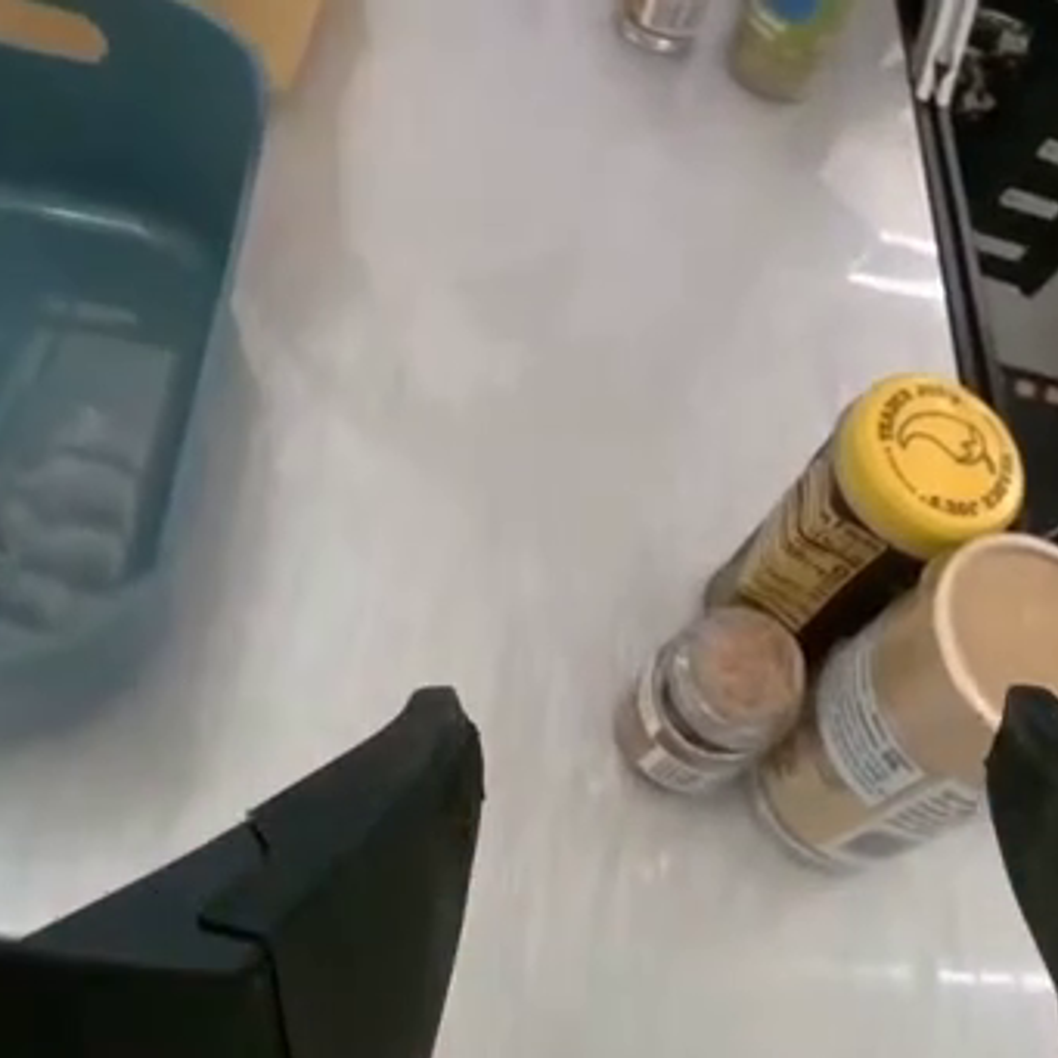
[request] On which side should I place a label so it stays clear of the tan-lidded jar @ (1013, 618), right or left?
[reply] left
[request] Ignoring the half of the frame that the tan-lidded jar is in, which half remains to look at, left or right?
[reply] left
